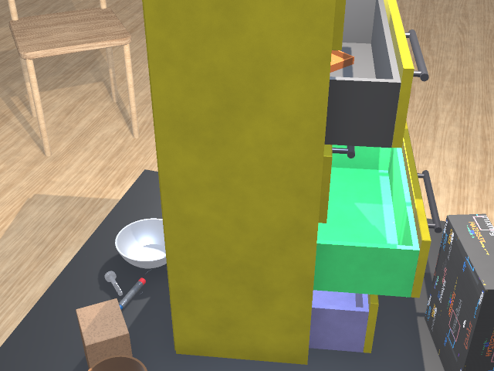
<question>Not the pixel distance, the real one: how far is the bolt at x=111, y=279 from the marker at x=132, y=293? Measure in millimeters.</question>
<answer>52 millimeters</answer>
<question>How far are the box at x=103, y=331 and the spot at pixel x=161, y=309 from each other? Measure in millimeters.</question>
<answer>184 millimeters</answer>
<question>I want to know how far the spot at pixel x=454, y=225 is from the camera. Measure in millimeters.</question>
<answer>919 millimeters</answer>
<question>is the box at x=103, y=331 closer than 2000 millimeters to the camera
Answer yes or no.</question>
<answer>Yes</answer>
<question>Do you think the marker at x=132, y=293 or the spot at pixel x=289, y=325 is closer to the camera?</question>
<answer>The spot at pixel x=289, y=325</answer>
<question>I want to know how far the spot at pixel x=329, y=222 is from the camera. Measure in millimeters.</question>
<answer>1051 millimeters</answer>
